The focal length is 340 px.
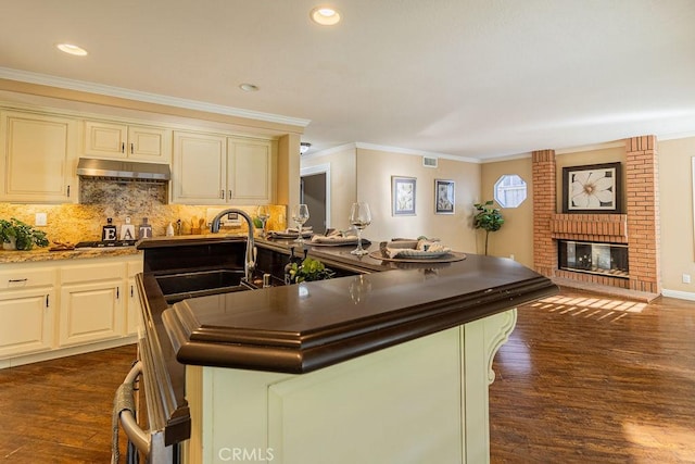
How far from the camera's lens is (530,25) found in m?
2.11

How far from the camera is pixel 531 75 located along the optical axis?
2861 mm

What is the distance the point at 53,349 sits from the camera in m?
2.92

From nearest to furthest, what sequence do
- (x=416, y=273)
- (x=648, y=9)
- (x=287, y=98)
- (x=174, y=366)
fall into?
1. (x=174, y=366)
2. (x=416, y=273)
3. (x=648, y=9)
4. (x=287, y=98)

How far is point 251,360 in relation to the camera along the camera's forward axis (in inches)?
19.2

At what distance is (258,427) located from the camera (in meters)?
0.58

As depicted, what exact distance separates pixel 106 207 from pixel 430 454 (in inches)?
158

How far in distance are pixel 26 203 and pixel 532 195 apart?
737 centimetres

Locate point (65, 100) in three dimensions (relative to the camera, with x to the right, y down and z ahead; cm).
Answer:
(-247, -115, 296)

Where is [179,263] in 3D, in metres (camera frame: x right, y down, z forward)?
(-1.17, 0.22, 2.36)

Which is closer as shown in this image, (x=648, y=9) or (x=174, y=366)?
(x=174, y=366)

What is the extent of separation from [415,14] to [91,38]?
2114 millimetres

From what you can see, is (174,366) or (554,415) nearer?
(174,366)

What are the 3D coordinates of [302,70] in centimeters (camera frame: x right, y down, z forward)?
(-37, -132, 275)

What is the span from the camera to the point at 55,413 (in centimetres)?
216

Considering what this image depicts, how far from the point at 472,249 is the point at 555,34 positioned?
562cm

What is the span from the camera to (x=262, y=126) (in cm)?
396

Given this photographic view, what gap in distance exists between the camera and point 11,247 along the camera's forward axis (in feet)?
9.72

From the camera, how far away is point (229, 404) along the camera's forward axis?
55 cm

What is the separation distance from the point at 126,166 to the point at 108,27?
5.06 ft

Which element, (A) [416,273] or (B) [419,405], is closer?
(B) [419,405]

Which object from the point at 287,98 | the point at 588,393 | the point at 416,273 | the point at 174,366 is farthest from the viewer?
the point at 287,98

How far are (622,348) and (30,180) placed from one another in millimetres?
5623
